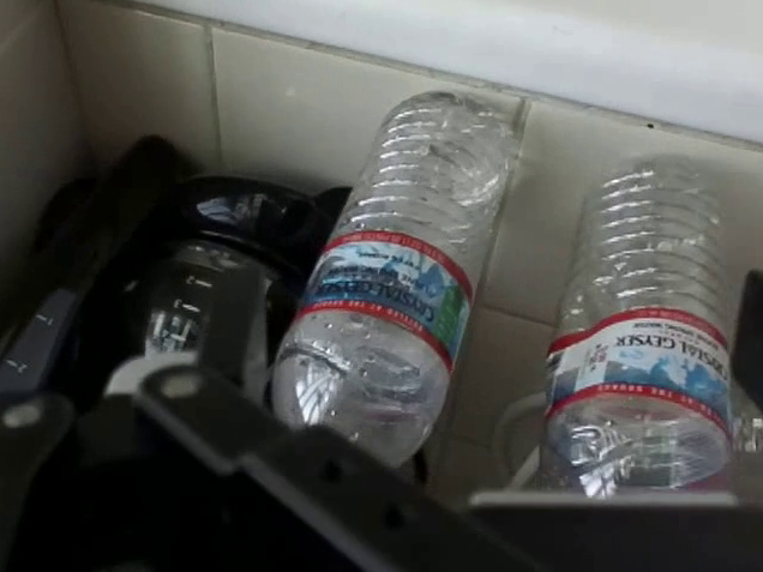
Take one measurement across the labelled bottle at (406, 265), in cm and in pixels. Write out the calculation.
Real span ≈ 6.1 cm
Opposite edges: (330, 234), (476, 294)
Apparent span = √((476 − 330)² + (294 − 234)²) = 158 px
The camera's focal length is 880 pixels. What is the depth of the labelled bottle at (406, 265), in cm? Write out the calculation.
Distance from the camera = focal length × real span ÷ apparent span = 880 × 6.1 ÷ 158 = 34.0 cm
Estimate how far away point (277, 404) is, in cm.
30.7
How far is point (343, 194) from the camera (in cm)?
45.0
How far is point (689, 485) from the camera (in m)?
0.291
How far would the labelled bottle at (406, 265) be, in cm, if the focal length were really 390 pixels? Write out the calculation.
Distance from the camera = focal length × real span ÷ apparent span = 390 × 6.1 ÷ 158 = 15.1 cm
